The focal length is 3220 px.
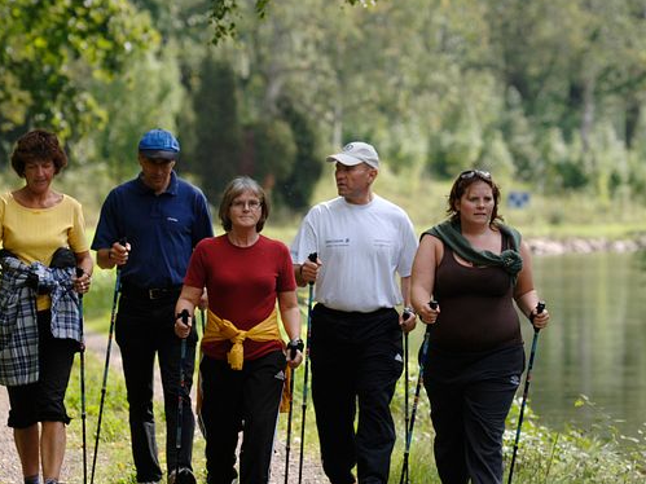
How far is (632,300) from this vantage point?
6916cm

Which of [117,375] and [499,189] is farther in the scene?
[117,375]

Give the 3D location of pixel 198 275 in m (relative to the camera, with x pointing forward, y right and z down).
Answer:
(17.15, -0.66, 0.18)

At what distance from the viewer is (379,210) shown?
18.3 metres

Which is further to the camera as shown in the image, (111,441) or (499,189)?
(111,441)

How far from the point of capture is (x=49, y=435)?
1800 cm

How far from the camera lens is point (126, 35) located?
39961mm

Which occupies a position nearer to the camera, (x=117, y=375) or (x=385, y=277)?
(x=385, y=277)

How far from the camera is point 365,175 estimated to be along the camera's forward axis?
18127mm

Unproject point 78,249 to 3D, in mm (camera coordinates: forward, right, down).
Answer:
(18144, -1378, 40)

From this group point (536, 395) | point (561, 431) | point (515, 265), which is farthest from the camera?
point (536, 395)

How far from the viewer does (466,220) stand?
56.8ft

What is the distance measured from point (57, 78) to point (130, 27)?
6.61 ft

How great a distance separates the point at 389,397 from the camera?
1852 centimetres

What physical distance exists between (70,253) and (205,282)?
3.53 feet

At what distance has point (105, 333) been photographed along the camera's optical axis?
42.9 metres

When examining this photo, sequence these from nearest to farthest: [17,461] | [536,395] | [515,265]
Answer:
1. [515,265]
2. [17,461]
3. [536,395]

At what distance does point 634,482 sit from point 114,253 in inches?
262

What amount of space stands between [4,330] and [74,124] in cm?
2518

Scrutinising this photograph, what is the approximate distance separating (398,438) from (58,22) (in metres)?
15.9

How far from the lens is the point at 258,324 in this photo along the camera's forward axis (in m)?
17.1

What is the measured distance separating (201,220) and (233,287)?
5.94 ft

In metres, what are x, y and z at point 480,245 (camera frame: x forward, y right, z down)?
(17.27, 0.85, 0.02)
